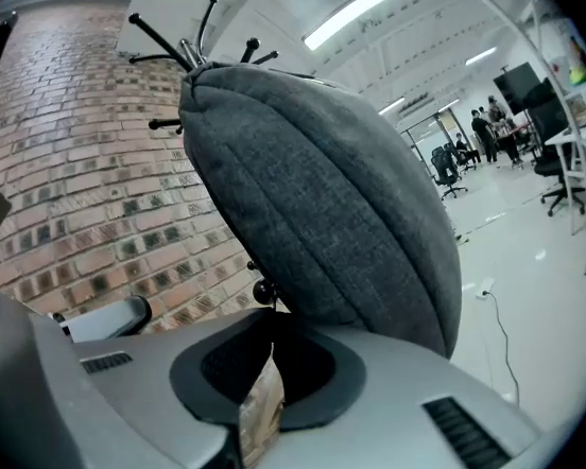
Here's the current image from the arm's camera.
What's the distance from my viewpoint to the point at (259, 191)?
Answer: 0.09 m, roughly.
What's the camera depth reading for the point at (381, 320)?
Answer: Roughly 0.10 m from the viewpoint.
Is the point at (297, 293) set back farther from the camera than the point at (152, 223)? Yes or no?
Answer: no
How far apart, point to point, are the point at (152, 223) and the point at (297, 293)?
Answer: ~0.51 m
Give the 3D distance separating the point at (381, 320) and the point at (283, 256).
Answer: Roughly 0.08 m.
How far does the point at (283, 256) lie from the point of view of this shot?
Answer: Its depth is about 0.10 m.
